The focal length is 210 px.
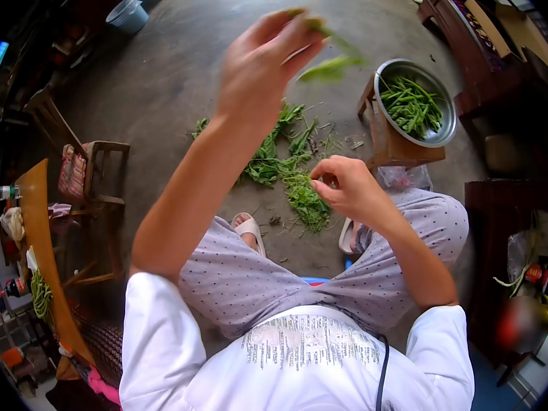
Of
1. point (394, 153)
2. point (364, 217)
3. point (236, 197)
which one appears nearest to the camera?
point (364, 217)

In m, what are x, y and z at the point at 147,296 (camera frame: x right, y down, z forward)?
(-0.139, 0.099, 0.186)

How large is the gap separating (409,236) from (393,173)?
0.56 m

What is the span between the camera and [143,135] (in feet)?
2.88

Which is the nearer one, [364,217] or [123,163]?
[364,217]

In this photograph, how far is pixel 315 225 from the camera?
0.79 m

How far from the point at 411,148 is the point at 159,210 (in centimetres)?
58.1

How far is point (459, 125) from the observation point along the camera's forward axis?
0.69m

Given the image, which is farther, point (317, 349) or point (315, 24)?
point (317, 349)

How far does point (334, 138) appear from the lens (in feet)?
2.52

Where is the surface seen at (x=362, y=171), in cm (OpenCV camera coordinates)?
(11.4, -4.4, 25.2)

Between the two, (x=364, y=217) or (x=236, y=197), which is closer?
(x=364, y=217)

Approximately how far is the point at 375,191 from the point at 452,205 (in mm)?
184

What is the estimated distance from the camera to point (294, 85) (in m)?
0.79

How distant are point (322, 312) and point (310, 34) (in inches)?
18.15

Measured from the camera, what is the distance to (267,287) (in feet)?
1.49

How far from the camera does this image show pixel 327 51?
73.1 cm

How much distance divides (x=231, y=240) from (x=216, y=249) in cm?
6.5

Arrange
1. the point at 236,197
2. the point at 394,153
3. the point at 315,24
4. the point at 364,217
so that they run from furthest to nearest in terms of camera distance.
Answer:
the point at 236,197
the point at 394,153
the point at 364,217
the point at 315,24

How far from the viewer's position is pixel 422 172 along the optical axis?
0.67 m

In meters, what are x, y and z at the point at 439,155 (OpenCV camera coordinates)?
(0.479, -0.146, 0.459)

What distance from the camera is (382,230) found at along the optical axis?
0.23 m

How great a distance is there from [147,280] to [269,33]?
0.29m
